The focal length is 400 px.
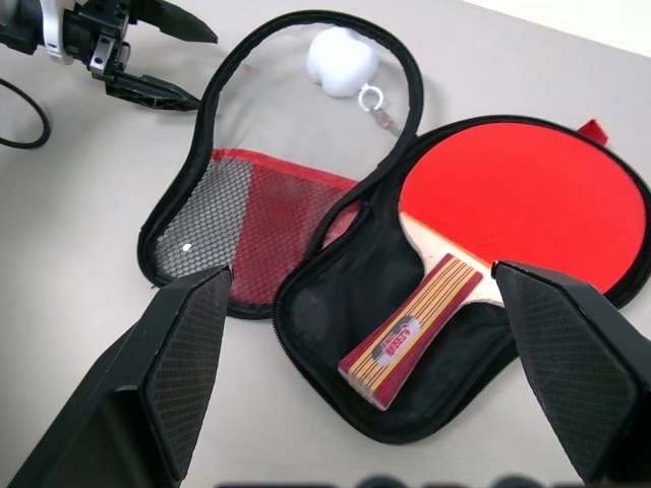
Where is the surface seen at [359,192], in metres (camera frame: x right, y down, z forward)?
(0.027, -0.036, 0.282)

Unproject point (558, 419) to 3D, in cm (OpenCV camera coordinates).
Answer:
(4.6, 3.4, 7.7)

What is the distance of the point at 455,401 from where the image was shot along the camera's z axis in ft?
0.715

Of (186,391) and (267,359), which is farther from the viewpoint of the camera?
(267,359)

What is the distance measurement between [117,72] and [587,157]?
35.7cm

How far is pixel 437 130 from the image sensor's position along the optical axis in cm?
30.9

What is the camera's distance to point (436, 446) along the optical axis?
0.222 meters

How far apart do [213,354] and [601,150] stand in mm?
317

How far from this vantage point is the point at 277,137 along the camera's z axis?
33.4 centimetres

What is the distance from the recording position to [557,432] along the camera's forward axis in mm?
78

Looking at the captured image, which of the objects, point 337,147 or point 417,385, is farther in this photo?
point 337,147

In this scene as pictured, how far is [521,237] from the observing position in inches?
10.03

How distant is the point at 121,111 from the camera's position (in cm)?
36.0

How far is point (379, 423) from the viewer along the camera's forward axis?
0.214m

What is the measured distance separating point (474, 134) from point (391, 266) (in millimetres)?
125

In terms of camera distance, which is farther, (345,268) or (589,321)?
(345,268)

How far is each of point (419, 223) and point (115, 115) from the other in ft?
0.933

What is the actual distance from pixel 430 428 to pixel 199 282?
17.9cm

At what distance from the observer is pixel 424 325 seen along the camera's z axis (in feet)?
0.729

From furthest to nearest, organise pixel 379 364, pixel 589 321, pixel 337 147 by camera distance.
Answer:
1. pixel 337 147
2. pixel 379 364
3. pixel 589 321

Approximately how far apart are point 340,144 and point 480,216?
12.8 cm

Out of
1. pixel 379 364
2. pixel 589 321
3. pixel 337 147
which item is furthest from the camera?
pixel 337 147

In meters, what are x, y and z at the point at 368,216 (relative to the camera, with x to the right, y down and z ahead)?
(0.033, -0.019, 0.274)
